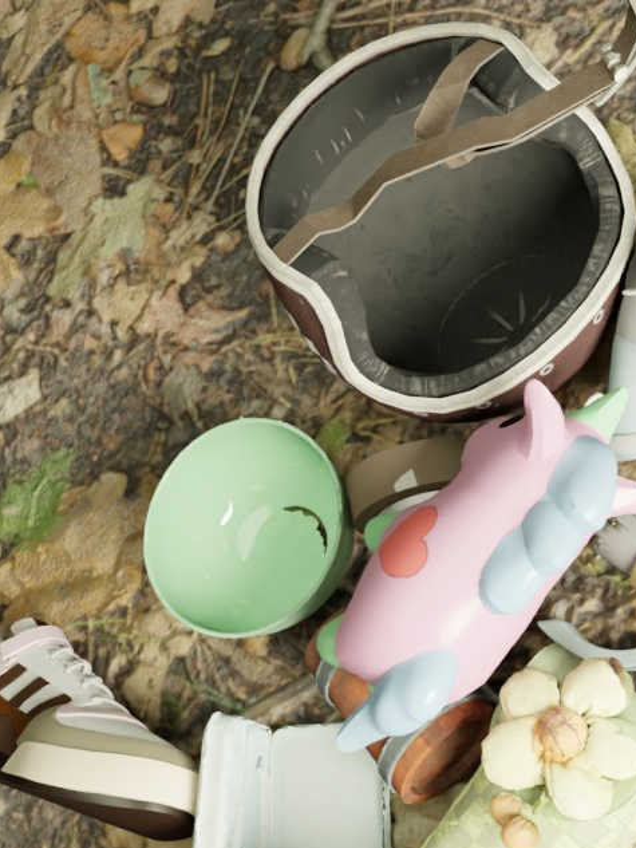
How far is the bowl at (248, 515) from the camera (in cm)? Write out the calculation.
Edge pixels: (244, 417), (244, 638)
Physical size ≈ 15.1 cm
Size in pixels = 638 - 417 = 221 px
Focal length ≈ 1230 px
Depth = focal length * physical size / size in pixels = 1230 * 15.1 / 221 = 84.0 cm
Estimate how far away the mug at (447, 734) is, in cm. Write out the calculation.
Edge pixels: (306, 650), (485, 735)
Physical size ≈ 12.6 cm
Size in pixels = sqrt((485 - 306)^2 + (735 - 650)^2) = 198 px
Depth = focal length * physical size / size in pixels = 1230 * 12.6 / 198 = 78.3 cm
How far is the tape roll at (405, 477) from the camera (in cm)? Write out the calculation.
Edge pixels: (347, 497), (465, 443)
Physical size ≈ 8.5 cm
Size in pixels = sqrt((465 - 347)^2 + (497 - 443)^2) = 130 px
Depth = focal length * physical size / size in pixels = 1230 * 8.5 / 130 = 80.4 cm
